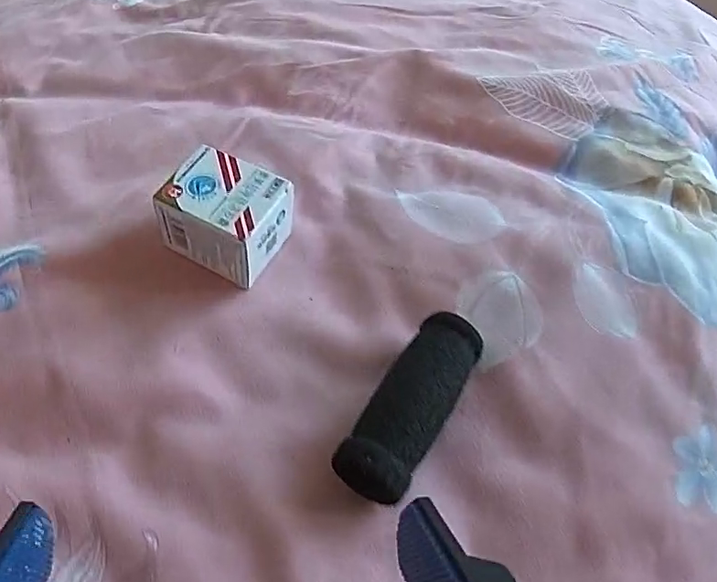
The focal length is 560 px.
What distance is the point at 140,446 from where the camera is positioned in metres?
0.22

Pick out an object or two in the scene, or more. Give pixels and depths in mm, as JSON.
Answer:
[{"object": "pink flowered bedspread", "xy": [131, 80], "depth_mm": 407}, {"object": "black foam cylinder", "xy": [409, 420], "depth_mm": 215}, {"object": "small white box", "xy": [225, 226], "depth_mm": 254}]

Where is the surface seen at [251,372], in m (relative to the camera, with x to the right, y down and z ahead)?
(-0.049, 0.037, 0.252)

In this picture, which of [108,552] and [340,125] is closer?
[108,552]

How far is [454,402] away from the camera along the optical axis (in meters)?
0.23

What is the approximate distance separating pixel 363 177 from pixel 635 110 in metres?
0.25

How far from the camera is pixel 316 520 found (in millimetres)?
210

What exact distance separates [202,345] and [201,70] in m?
0.26

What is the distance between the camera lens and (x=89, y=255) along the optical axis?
28.4 cm

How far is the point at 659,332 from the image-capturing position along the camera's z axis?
0.893 feet

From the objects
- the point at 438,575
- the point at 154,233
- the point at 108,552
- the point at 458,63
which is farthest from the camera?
the point at 458,63

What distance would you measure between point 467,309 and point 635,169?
0.644 ft

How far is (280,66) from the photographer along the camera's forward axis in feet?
1.34

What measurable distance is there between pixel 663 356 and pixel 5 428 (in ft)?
1.09

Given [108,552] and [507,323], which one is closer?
[108,552]

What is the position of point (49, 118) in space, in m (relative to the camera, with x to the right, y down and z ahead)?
(-0.230, -0.144, 0.375)

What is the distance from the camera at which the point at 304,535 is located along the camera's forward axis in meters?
0.20

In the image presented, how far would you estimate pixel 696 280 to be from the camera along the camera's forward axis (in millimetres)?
298
